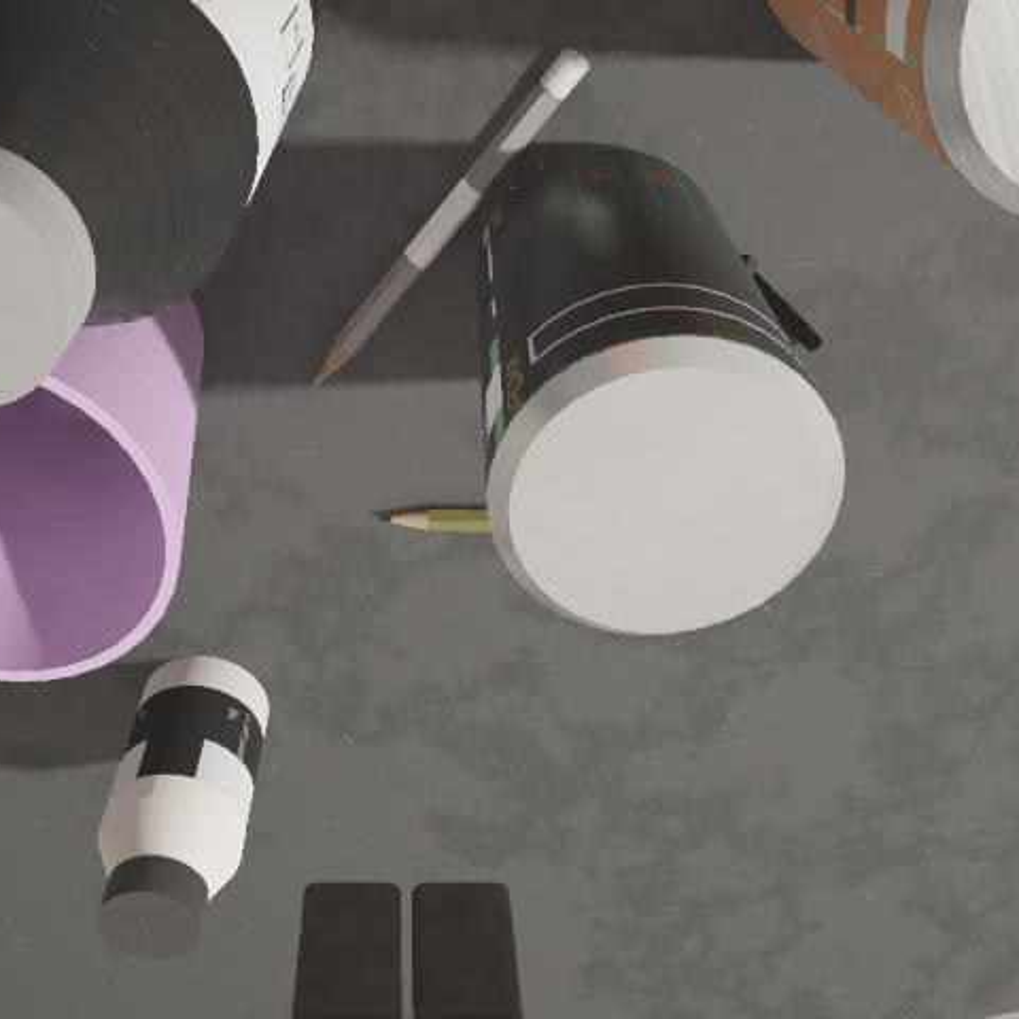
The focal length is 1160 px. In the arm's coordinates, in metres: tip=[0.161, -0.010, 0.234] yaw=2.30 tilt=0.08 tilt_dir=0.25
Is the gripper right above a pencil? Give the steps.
Pencil: pixel (457, 206)
Spot straight below the gripper: (434, 202)
Gap right in the image ≈ 0.005 m
Gap up in the image ≈ 0.001 m
Image right, in the arm's axes = (cos(yaw), sin(yaw)) = (cos(2.30), sin(2.30)) = (-0.666, 0.746)
Image up, in the arm's axes = (-sin(yaw), cos(yaw)) = (-0.746, -0.666)
Move = gap right × image right + gap up × image up = 0.005 × (-0.666, 0.746) + 0.001 × (-0.746, -0.666) = (-0.004, 0.003) m
Target = tip + move = (0.161, -0.010) + (-0.004, 0.003) = (0.157, -0.007) m
Distance to move = √((-0.004)² + 0.003²) = 0.005 m
Lined up (within 0.02 m)? 0.005 < 0.02, so yes
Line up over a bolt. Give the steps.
Bolt: pixel (784, 311)
Spot straight below the gripper: (434, 202)
Gap right in the image ≈ 0.094 m
Gap up in the image ≈ -0.028 m
Image right, in the arm's axes = (cos(yaw), sin(yaw)) = (cos(2.30), sin(2.30)) = (-0.666, 0.746)
Image up, in the arm's axes = (-sin(yaw), cos(yaw)) = (-0.746, -0.666)
Move = gap right × image right + gap up × image up = 0.094 × (-0.666, 0.746) + (-0.028) × (-0.746, -0.666) = (-0.042, 0.089) m
Target = tip + move = (0.161, -0.010) + (-0.042, 0.089) = (0.119, 0.079) m
Distance to move = √((-0.042)² + 0.089²) = 0.098 m
Already lined up (within 0.02 m)? 0.098 ≥ 0.02, so no
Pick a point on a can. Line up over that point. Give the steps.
Can: pixel (642, 404)
Spot straight below the gripper: (434, 202)
Gap right in the image ≈ 0.037 m
Gap up in the image ≈ 0.004 m
Image right, in the arm's axes = (cos(yaw), sin(yaw)) = (cos(2.30), sin(2.30)) = (-0.666, 0.746)
Image up, in the arm's axes = (-sin(yaw), cos(yaw)) = (-0.746, -0.666)
Move = gap right × image right + gap up × image up = 0.037 × (-0.666, 0.746) + 0.004 × (-0.746, -0.666) = (-0.028, 0.025) m
Target = tip + move = (0.161, -0.010) + (-0.028, 0.025) = (0.133, 0.015) m
Distance to move = √((-0.028)² + 0.025²) = 0.038 m
Already lined up (within 0.02 m)? 0.038 ≥ 0.02, so no
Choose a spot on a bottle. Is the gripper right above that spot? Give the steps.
Bottle: pixel (52, 177)
Spot straight below the gripper: (434, 202)
Gap right in the image ≈ -0.048 m
Gap up in the image ≈ 0.056 m
Image right, in the arm's axes = (cos(yaw), sin(yaw)) = (cos(2.30), sin(2.30)) = (-0.666, 0.746)
Image up, in the arm's axes = (-sin(yaw), cos(yaw)) = (-0.746, -0.666)
Move = gap right × image right + gap up × image up = -0.048 × (-0.666, 0.746) + 0.056 × (-0.746, -0.666) = (-0.010, -0.073) m
Target = tip + move = (0.161, -0.010) + (-0.010, -0.073) = (0.151, -0.083) m
Distance to move = √((-0.010)² + (-0.073)²) = 0.074 m
Lined up (within 0.02 m)? 0.074 ≥ 0.02, so no
